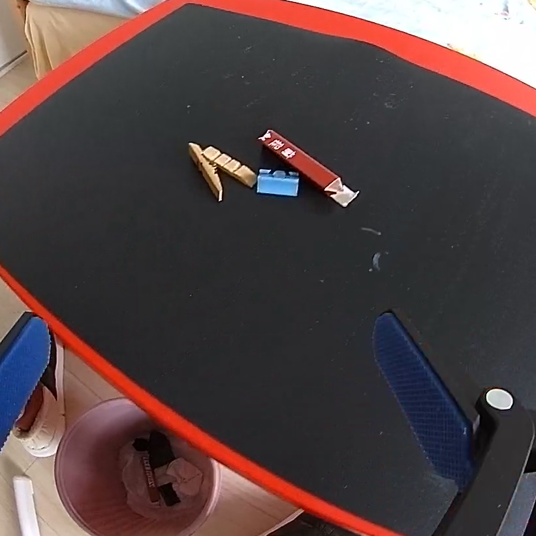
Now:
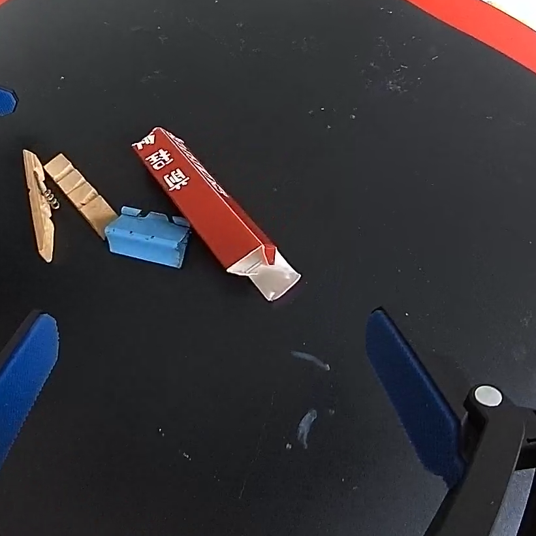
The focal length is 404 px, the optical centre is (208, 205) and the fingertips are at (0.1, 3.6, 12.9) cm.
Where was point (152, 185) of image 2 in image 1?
[274, 157]
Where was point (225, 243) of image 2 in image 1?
[321, 178]
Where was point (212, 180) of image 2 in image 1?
[305, 153]
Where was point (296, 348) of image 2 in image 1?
[362, 226]
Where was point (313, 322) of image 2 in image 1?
[367, 214]
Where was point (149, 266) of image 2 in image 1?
[279, 197]
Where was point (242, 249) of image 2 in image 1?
[329, 181]
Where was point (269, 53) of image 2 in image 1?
[315, 90]
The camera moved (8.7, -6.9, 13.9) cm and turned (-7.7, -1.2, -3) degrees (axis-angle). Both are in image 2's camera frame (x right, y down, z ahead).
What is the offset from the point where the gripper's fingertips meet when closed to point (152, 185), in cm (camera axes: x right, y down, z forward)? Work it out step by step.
Match in image 1: (274, 157)
Lens distortion: small
With the camera's turn undone = (274, 157) rotated by (7.7, 1.2, 3) degrees = (288, 104)
Shift in x = 288 - 152 = 136 px
Pixels from centre = 288 - 208 = 80 px
Depth = (focal length * move right - pixels from centre * move ahead) / shift = (404 * 8.7 - 80 * 13.9) / 136 = (3514.8 - 1112) / 136 = 2402.8 / 136 = 17.7 cm
Right of the camera = (x - centre x) * depth / focal length = (152 - 208) * 17.7 / 404 = -2.5 cm
Down from the camera = (y - centre y) * depth / focal length = (185 - 205) * 17.7 / 404 = -0.9 cm
From the fingertips = (right, down, depth) - fingertips = (-2.5, -0.9, 17.7) - (0.1, 3.6, 12.9) = (-2.6, -4.5, 4.8) cm
Between the fingers? no
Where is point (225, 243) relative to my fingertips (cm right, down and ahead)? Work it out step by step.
Match in image 1: (321, 178)
Lens distortion: small
With the camera's turn undone = (321, 178) rotated by (7.7, 1.2, 3) degrees = (335, 129)
Shift in y = 129 - 243 = -114 px
Pixels from centre = 129 - 205 = -76 px
Depth = (focal length * move down - pixels from centre * move ahead) / shift = (404 * (-6.9) - (-76) * 13.9) / (-114) = (-2787.6 - (-1056.4)) / (-114) = -1731.2 / (-114) = 15.2 cm
Right of the camera = (x - centre x) * depth / focal length = (225 - 208) * 15.2 / 404 = 0.6 cm
Down from the camera = (y - centre y) * depth / focal length = (243 - 205) * 15.2 / 404 = 1.4 cm
From the fingertips = (right, down, depth) - fingertips = (0.6, 1.4, 15.2) - (0.1, 3.6, 12.9) = (0.5, -2.2, 2.3) cm
Between the fingers? no
